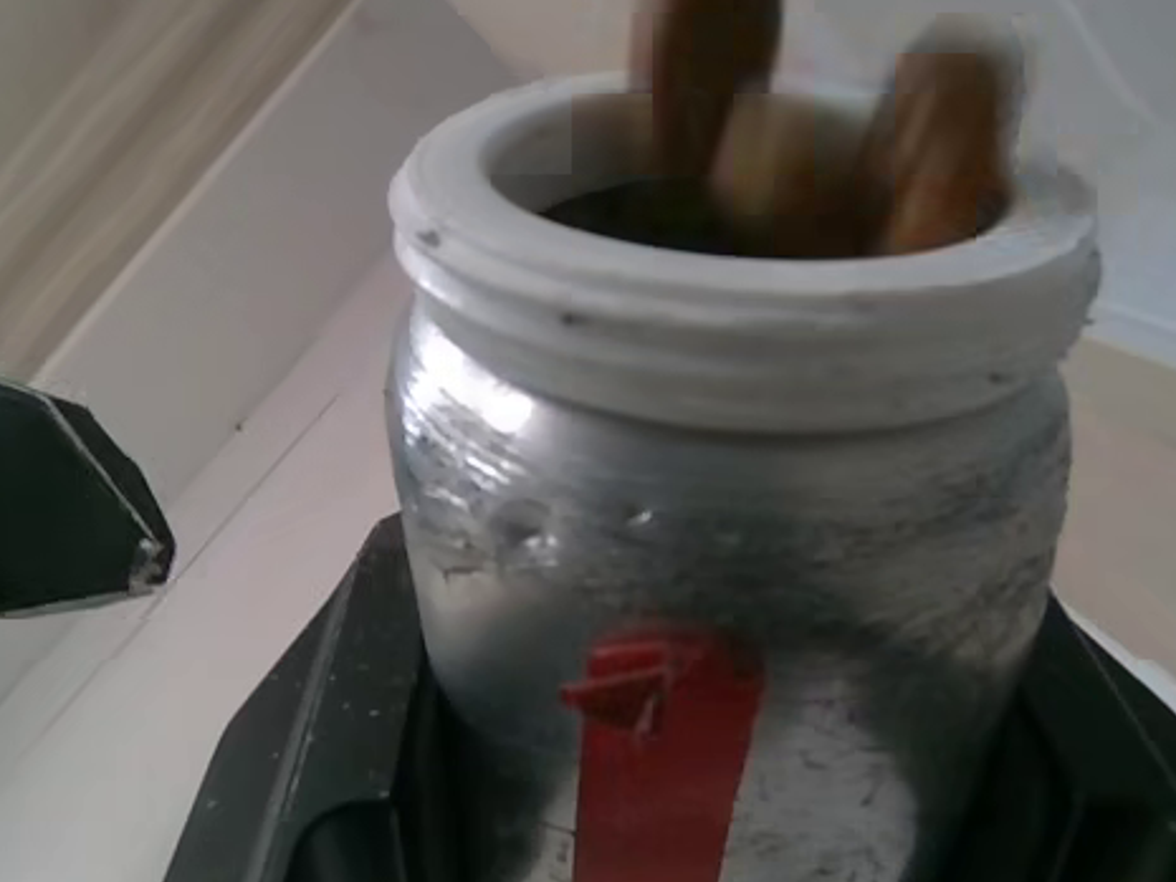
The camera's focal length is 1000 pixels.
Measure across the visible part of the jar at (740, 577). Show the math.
Actual span ≈ 4.0 cm
Edges: (409, 539), (1039, 613)
Span in the image = √((1039 − 409)² + (613 − 539)²) = 634 px
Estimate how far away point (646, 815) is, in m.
0.061
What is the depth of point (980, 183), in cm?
6.2
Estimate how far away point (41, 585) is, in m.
0.131
